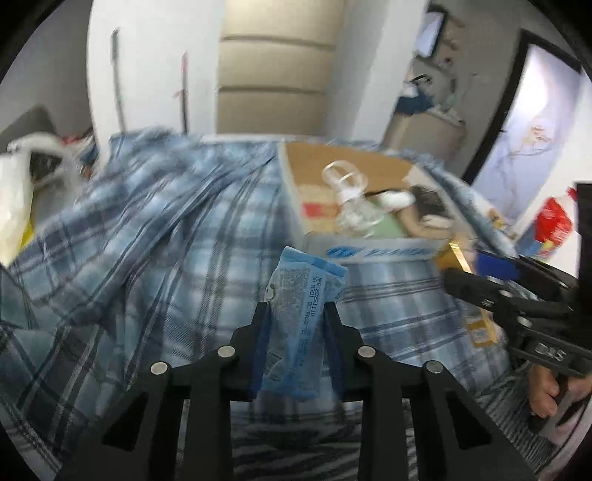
Say the depth of the point at column 424, row 305. Report lengths in m. Round it. Number only.
Answer:
0.20
From the camera, how far is the point at column 383, row 182? Report lengths in m. Round it. Number only.
Answer:
0.35
Is the distance from the camera to the point at column 180, row 184 smaller than the distance from the camera to the point at column 241, row 322? Write 1 for yes and 0 for no.
Answer:
0
The point at column 178, row 89 is how far from the camera? Report lengths in m. Round it. Number only.
Answer:
1.03
please estimate depth for the point at column 361, row 113
Report lengths in m. Round it. Number only.
Answer:
1.11
Estimate the real-world distance between the point at column 383, row 182 and the point at column 241, row 322. Report lengths in m. Round it. Number only.
Answer:
0.31
